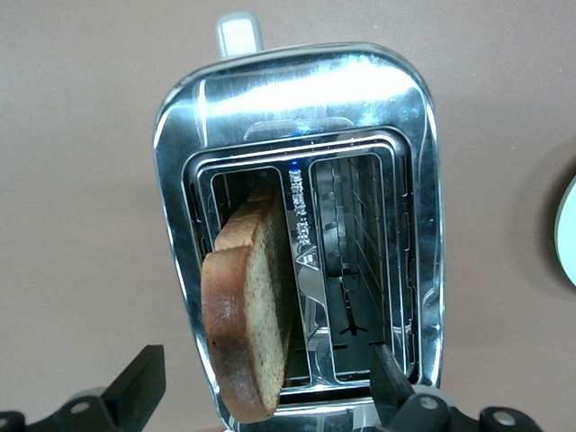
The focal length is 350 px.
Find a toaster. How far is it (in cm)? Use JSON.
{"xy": [330, 121], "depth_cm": 17.0}
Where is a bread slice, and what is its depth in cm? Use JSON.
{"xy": [248, 285], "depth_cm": 16.2}
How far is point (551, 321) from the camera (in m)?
0.403
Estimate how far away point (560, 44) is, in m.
0.322
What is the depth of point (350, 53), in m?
0.164
